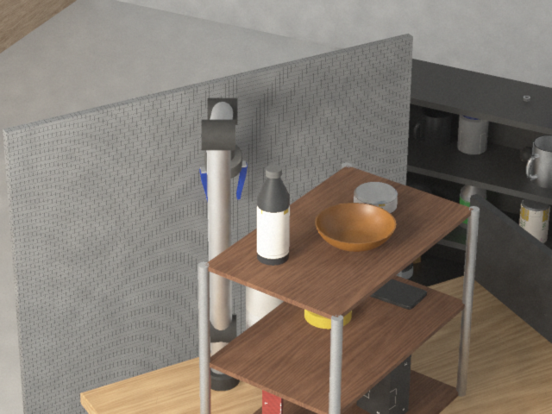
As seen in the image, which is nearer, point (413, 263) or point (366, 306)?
point (366, 306)

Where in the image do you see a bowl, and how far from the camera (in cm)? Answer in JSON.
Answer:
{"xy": [355, 226], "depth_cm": 360.3}

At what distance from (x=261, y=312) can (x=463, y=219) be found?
0.485 metres

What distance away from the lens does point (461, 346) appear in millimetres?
3831

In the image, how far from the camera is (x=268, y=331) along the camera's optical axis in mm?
3688

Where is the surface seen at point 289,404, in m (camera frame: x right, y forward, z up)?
(0.027, 3.848, -0.405)

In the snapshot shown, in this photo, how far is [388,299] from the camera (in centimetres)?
377.8

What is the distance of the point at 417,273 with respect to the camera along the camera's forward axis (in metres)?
5.082

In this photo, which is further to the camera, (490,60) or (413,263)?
(490,60)

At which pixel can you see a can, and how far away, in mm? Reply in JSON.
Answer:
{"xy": [377, 195], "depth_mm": 3651}

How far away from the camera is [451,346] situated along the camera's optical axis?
13.293 feet

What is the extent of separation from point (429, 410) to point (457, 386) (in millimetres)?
91

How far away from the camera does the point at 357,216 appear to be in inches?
142.13

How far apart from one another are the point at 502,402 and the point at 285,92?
858mm

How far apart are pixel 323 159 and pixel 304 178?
62mm

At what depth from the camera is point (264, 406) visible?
3.632m

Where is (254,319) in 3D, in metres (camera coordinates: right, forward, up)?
(-0.044, 3.873, -0.233)

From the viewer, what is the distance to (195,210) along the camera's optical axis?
4.215 m

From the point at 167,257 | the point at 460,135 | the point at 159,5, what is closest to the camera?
the point at 167,257
